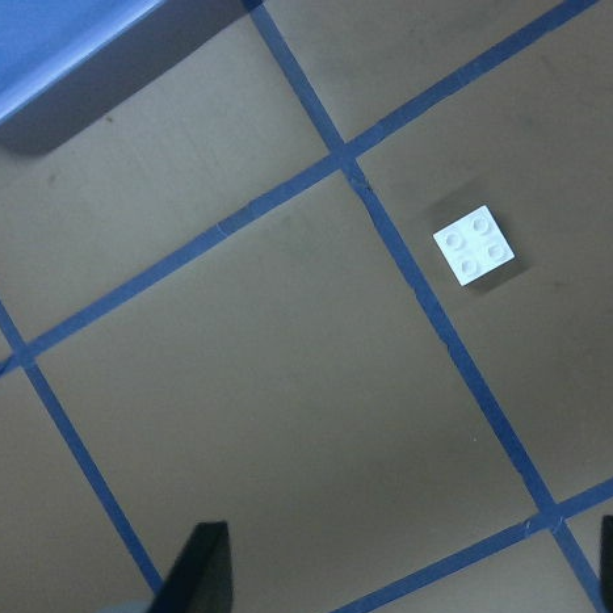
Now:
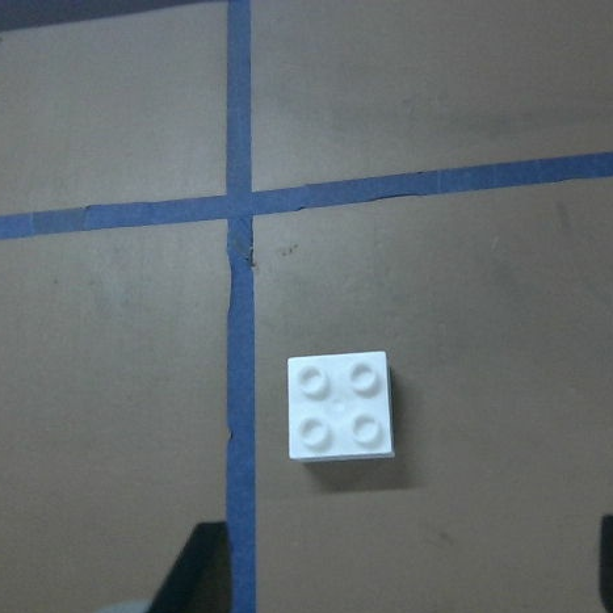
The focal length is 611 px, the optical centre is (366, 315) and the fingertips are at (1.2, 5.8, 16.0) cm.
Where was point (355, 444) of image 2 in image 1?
[493, 262]
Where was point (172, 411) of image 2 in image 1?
[374, 293]
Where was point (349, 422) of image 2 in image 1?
[485, 252]
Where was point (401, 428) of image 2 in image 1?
[510, 241]
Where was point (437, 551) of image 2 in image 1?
[557, 293]
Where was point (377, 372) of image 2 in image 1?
[486, 218]
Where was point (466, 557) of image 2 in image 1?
[574, 288]
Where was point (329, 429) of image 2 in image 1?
[476, 261]
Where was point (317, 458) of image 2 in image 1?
[476, 279]
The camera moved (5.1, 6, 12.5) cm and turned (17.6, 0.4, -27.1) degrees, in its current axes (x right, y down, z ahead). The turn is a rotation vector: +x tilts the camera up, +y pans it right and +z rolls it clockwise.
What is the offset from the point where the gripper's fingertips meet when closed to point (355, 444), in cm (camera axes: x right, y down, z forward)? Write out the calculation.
Match in image 1: (493, 262)
Lens distortion: small
Corrected for the turn = (493, 262) rotated by (-17.6, -0.4, 27.1) degrees = (459, 511)
Parallax in x = 459 - 355 = 104 px
Pixels from centre = 459 - 366 = 93 px
Depth = (focal length × move right - pixels from centre × move ahead) / parallax = (611 × 5.1 - 93 × 12.5) / 104 = (3116.1 - 1162.5) / 104 = 1953.6 / 104 = 18.8 cm
Right of the camera = (x - centre x) × depth / focal length = (355 - 366) × 18.8 / 611 = -0.3 cm
Down from the camera = (y - centre y) × depth / focal length = (444 - 315) × 18.8 / 611 = 4.0 cm
From the fingertips = (right, down, depth) - fingertips = (-0.3, 4.0, 18.8) - (1.2, 5.8, 16.0) = (-1.5, -1.8, 2.8) cm
Would closing now pinch that exact spot? no
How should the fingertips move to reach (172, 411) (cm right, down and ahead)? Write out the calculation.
Match in image 1: (374, 293)
Lens distortion: small
Corrected for the turn = (374, 293) rotated by (-17.6, -0.4, 27.1) degrees = (335, 483)
Parallax in x = 335 - 172 = 163 px
Pixels from centre = 335 - 366 = -31 px
Depth = (focal length × move right - pixels from centre × move ahead) / parallax = (611 × 5.1 - (-31) × 12.5) / 163 = (3116.1 - (-387.5)) / 163 = 3503.6 / 163 = 21.5 cm
Right of the camera = (x - centre x) × depth / focal length = (172 - 366) × 21.5 / 611 = -6.8 cm
Down from the camera = (y - centre y) × depth / focal length = (411 - 315) × 21.5 / 611 = 3.4 cm
From the fingertips = (right, down, depth) - fingertips = (-6.8, 3.4, 21.5) - (1.2, 5.8, 16.0) = (-8.0, -2.4, 5.5) cm
Would closing now pinch that exact spot? no
